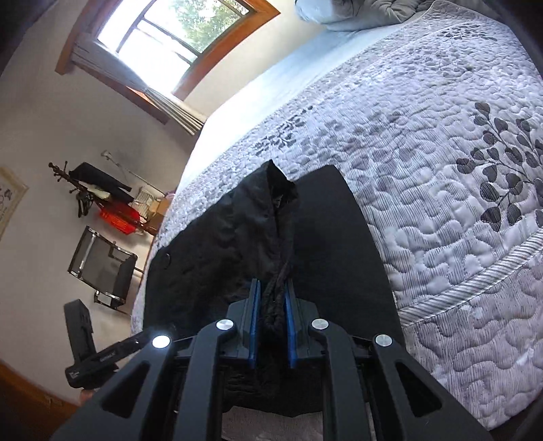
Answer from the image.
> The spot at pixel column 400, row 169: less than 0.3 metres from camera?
yes
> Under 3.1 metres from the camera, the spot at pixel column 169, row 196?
yes
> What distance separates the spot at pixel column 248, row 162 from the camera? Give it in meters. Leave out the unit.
0.49
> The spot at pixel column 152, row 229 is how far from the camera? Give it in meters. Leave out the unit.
2.10
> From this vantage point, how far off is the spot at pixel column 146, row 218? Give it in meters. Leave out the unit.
2.14
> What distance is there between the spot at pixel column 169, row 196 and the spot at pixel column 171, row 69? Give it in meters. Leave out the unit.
1.62
